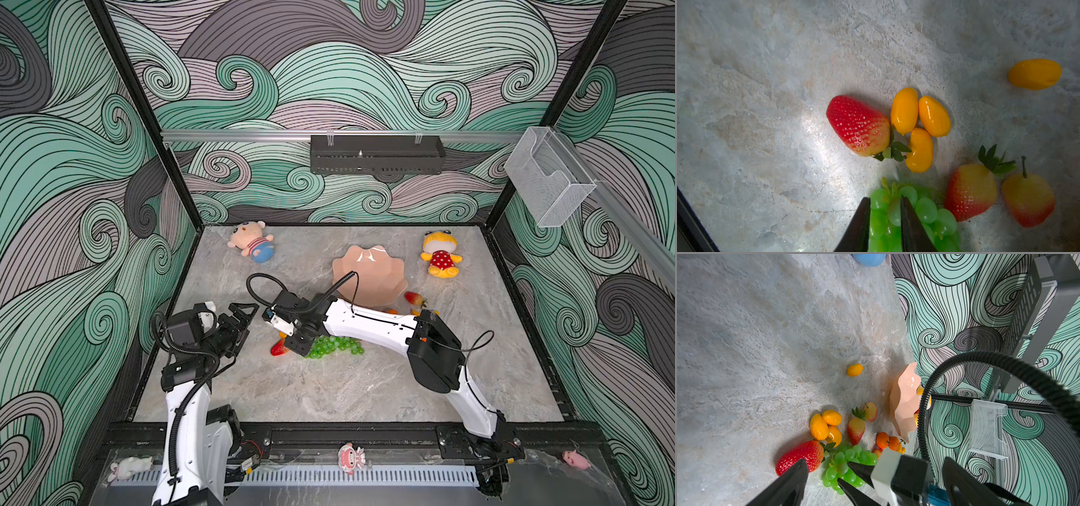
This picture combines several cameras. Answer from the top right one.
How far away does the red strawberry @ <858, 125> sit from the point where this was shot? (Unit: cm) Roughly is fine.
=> The red strawberry @ <858, 125> sits about 11 centimeters away.
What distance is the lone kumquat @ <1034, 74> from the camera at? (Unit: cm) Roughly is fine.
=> Estimated at 12 centimeters.
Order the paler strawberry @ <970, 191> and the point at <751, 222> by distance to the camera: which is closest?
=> The paler strawberry @ <970, 191> is nearer.
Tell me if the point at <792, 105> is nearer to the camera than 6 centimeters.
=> nope
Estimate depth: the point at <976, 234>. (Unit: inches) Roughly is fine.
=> Approximately 6 inches.
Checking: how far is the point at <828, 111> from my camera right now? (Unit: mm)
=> 119 millimeters or so.
